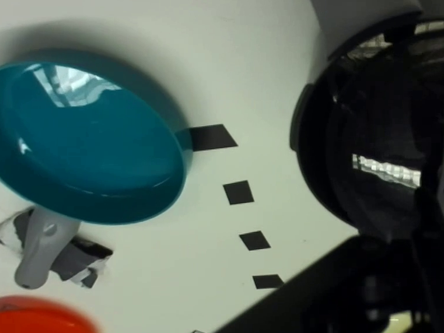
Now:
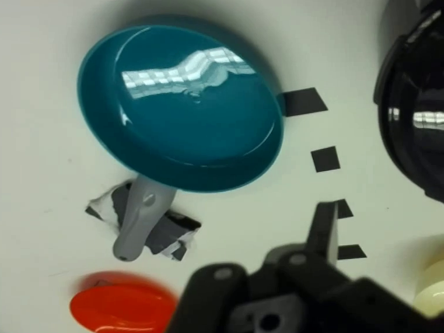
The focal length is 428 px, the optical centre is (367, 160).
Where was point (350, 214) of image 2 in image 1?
[267, 245]
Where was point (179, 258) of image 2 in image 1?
[89, 286]
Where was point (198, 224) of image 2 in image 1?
[109, 252]
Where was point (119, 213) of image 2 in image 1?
[22, 239]
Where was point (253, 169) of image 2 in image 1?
[160, 201]
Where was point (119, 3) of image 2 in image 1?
[9, 34]
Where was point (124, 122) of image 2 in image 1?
[23, 150]
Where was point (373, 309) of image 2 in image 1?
on the gripper
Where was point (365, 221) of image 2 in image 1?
[282, 253]
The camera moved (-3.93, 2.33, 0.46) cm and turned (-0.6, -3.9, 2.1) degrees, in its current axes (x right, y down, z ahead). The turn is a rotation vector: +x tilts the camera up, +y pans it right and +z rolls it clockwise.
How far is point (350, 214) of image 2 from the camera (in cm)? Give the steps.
In image 1: (267, 245)
Lens distortion: small
With the camera's turn undone = (267, 245) rotated by (0.6, 3.9, -2.1) degrees = (300, 242)
Disparity in x = 300 − 350 = -50 px
Pixels from centre = 300 − 367 = -67 px
Depth = (focal length × move right − pixels from centre × move ahead) / disparity = (428 × (-3.93) − (-67) × 0.46) / (-50) = (-1682.04 − (-30.82)) / (-50) = -1651.22 / (-50) = 33.0 cm
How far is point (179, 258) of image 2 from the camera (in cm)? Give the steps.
In image 1: (89, 286)
Lens distortion: small
With the camera's turn undone = (89, 286) rotated by (0.6, 3.9, -2.1) degrees = (134, 285)
Disparity in x = 134 − 179 = -45 px
Pixels from centre = 134 − 367 = -233 px
Depth = (focal length × move right − pixels from centre × move ahead) / disparity = (428 × (-3.93) − (-233) × 0.46) / (-45) = (-1682.04 − (-107.18)) / (-45) = -1574.86 / (-45) = 35.0 cm
